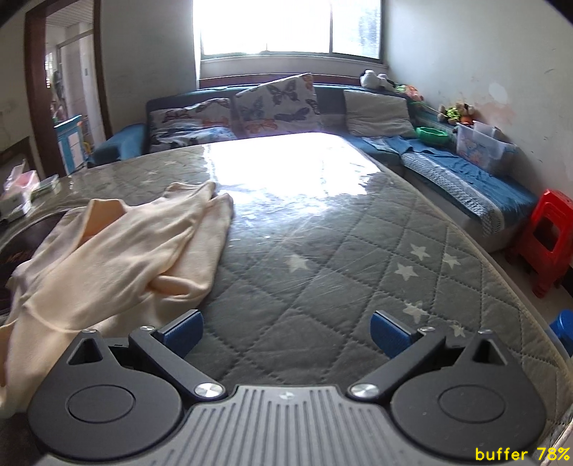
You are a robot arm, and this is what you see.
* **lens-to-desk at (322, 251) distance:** 254 mm.
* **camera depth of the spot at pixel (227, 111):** 1701 mm.
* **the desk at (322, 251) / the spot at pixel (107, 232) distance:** 219 mm.
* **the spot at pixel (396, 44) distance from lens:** 2100 mm.
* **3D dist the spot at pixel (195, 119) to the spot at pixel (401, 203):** 1735 mm.
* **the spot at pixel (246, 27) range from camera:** 2000 mm.
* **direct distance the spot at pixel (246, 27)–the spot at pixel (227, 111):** 1307 mm.
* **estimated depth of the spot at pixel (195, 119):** 1626 mm.
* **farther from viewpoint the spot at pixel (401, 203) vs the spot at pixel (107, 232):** The spot at pixel (401, 203).
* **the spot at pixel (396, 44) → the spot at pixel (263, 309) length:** 3225 mm.
